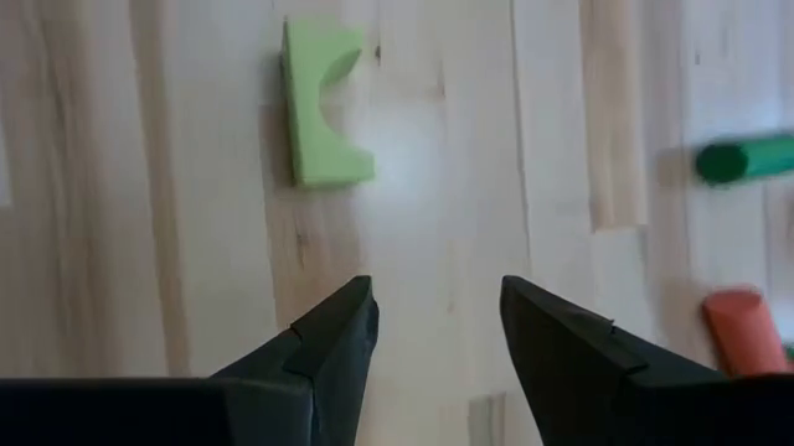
In a depth visualization where nearer surfaces are drawn brighter, which would appear brighter, the green cylinder at <732, 161> or the lime-green arch block at <320, 48>? Answer in JSON.
=> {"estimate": "the lime-green arch block"}
To make 'the green cylinder at <732, 161> is ___ the camera than the lime-green arch block at <320, 48>' true, which would you put in the blank, closer to or farther from? Answer in JSON.
=> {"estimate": "farther from"}
If the wrist camera rolled 180 degrees about its lens axis, on which side of the lime-green arch block at <320, 48> would the green cylinder at <732, 161> appear, left or right? Answer in JSON.
=> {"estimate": "left"}
If someone who confuses left with right were asked to point at the object on the left here, which would they point at, the lime-green arch block at <320, 48> or the green cylinder at <732, 161>? Answer in JSON.
=> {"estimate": "the green cylinder"}
